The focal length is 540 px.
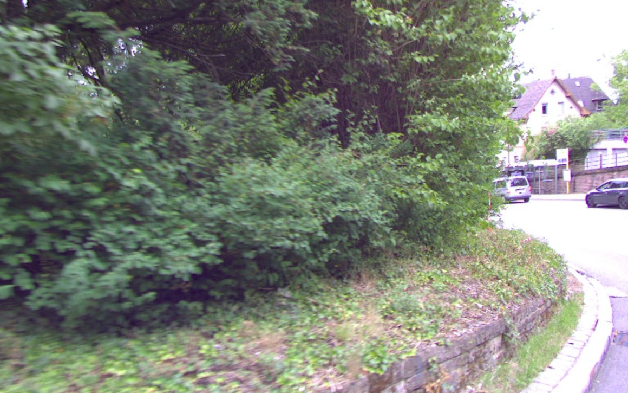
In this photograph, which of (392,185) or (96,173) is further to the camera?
(392,185)

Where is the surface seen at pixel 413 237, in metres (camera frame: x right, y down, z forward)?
(1.06, 0.43, 6.16)

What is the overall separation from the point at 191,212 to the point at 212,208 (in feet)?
0.55

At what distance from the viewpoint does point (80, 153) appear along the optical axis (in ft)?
10.2

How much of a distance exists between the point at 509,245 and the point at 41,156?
7.34 meters

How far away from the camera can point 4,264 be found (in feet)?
10.6

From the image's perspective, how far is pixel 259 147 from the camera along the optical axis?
4.68 meters

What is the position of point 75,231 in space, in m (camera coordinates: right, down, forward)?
(-1.33, 0.19, 2.84)

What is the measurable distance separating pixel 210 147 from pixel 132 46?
39.7 inches

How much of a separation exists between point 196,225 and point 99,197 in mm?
627

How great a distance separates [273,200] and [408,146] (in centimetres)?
324

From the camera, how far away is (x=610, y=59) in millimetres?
34938

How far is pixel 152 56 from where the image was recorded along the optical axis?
3.10 m

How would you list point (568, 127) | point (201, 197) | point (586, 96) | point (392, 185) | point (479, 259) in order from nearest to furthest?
point (201, 197)
point (392, 185)
point (479, 259)
point (568, 127)
point (586, 96)

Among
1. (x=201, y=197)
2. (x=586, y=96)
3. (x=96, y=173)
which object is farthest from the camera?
(x=586, y=96)

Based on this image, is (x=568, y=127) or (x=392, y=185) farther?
(x=568, y=127)

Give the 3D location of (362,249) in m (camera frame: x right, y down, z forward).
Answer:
(0.45, 0.48, 5.31)

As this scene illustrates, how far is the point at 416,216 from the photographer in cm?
566

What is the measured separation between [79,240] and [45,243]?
0.64ft

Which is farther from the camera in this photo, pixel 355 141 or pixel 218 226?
pixel 355 141

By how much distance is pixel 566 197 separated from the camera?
38201 millimetres

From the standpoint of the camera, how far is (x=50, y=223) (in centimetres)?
280

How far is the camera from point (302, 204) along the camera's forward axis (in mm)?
3810
